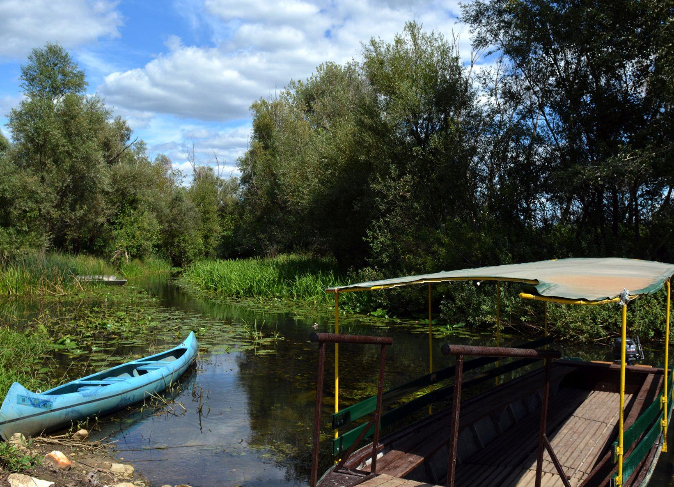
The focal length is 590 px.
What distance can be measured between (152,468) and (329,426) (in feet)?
8.35

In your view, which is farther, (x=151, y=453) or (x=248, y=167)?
(x=248, y=167)

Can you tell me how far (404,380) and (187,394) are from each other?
3653mm

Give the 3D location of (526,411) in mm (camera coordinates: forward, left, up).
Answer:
(7041, -2283, -2020)

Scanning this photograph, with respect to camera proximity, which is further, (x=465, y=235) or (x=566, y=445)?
(x=465, y=235)

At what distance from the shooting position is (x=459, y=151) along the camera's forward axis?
739 inches

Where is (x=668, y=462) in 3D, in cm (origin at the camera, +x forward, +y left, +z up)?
(661, -377, -250)

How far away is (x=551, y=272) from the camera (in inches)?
208

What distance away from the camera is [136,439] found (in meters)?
7.71

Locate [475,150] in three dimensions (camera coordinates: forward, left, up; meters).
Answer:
(18.97, -4.48, 2.99)

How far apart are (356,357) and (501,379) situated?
3289 millimetres

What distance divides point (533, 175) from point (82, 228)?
20.5 meters

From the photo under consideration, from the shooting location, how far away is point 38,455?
6104 mm

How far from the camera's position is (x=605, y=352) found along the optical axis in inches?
501

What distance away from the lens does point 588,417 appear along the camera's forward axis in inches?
270

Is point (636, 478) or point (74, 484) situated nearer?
point (636, 478)

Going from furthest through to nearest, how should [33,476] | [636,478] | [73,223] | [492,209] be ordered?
[73,223] > [492,209] > [33,476] > [636,478]

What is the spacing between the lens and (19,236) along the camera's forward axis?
78.2 ft

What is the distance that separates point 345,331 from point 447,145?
7.26 meters

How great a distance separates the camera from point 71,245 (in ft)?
99.5

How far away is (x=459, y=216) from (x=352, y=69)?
698 inches

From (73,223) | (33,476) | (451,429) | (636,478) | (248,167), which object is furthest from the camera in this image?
(248,167)

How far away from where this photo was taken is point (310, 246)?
2868 cm
